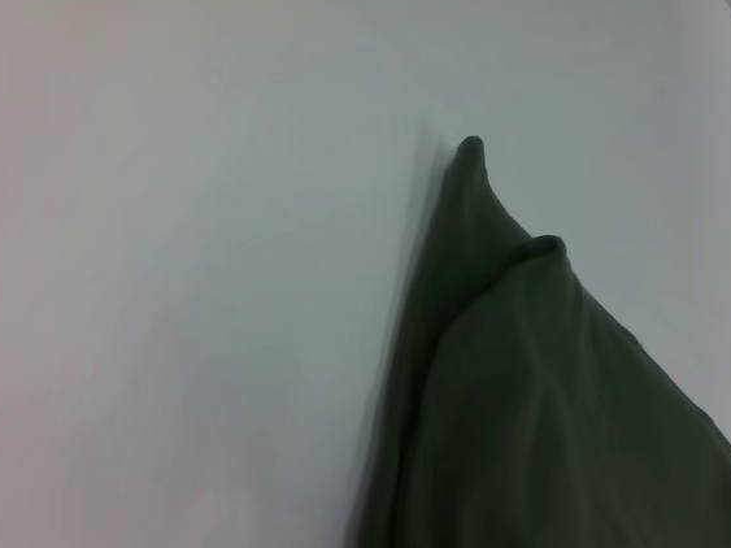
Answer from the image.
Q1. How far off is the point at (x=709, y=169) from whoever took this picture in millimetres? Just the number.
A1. 577

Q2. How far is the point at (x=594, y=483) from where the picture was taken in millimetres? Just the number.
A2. 249

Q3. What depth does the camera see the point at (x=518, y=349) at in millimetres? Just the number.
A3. 243

